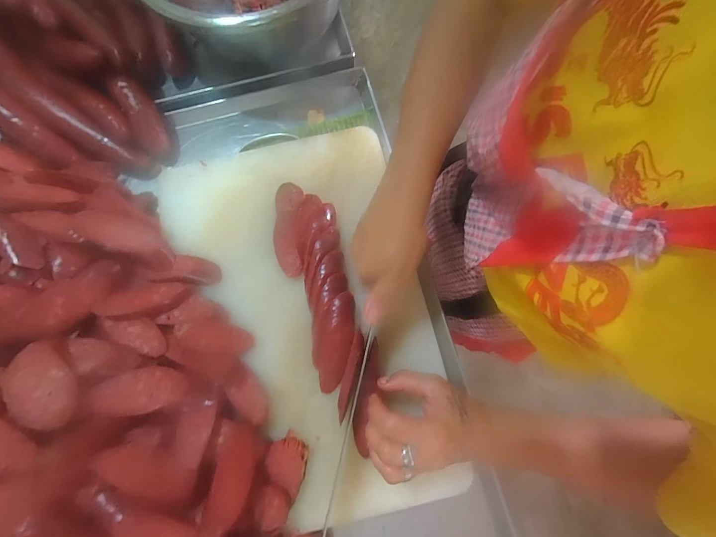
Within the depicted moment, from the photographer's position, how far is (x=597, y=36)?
0.535 feet

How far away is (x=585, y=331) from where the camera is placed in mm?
194

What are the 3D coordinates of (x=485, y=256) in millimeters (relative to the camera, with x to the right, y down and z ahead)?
(113, -10, 283)

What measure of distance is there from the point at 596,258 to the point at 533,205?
0.065 m

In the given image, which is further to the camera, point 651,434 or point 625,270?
point 651,434

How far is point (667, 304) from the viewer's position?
16.2 cm

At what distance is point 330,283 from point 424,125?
0.176 meters

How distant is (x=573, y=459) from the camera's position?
0.278 m

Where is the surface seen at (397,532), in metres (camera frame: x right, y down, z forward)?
(0.042, 0.279, 0.337)

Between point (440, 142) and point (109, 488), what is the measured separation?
0.392 meters

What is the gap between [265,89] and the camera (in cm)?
45.7

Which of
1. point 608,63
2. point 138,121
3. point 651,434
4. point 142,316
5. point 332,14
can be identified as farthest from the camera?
point 332,14

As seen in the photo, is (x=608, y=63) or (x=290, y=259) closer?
(x=608, y=63)

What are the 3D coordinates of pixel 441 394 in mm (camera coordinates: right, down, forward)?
(77, 117, 296)

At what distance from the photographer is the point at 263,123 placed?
452 millimetres

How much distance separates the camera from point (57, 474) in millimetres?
247

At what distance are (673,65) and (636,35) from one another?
0.076ft

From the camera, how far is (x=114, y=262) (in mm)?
360

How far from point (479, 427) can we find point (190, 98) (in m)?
0.539

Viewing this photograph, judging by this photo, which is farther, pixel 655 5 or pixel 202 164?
pixel 202 164

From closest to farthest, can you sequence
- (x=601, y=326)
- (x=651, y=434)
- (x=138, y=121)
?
(x=601, y=326) → (x=651, y=434) → (x=138, y=121)

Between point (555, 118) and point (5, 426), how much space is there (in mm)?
454

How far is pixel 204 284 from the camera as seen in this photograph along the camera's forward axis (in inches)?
14.79
